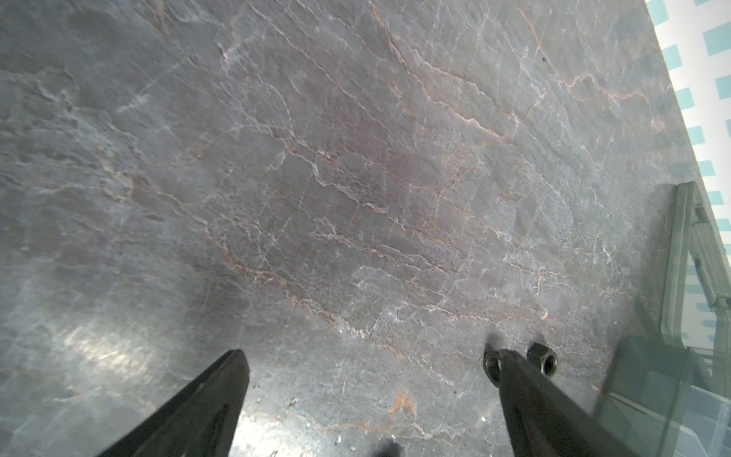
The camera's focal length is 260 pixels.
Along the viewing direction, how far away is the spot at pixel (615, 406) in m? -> 0.238 metres
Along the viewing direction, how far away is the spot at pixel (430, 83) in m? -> 0.158 metres
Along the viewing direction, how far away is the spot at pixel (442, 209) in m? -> 0.164 metres
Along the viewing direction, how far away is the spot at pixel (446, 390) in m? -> 0.167 metres
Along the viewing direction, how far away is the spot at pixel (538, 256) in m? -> 0.205 metres
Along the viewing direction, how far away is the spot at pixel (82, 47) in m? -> 0.093 metres
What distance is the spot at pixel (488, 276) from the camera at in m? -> 0.182 metres
